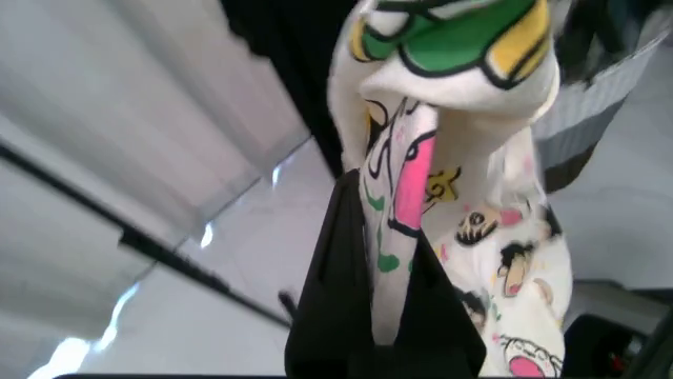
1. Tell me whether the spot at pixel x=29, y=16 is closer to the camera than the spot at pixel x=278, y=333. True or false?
True.
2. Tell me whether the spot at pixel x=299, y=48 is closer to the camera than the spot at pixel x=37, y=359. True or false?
True.
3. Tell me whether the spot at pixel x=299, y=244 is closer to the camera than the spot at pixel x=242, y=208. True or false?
True.
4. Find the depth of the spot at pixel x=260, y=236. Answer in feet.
4.8 feet.
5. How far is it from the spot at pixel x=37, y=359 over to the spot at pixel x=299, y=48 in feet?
5.0 feet.
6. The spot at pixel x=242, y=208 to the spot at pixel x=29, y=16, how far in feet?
3.2 feet.
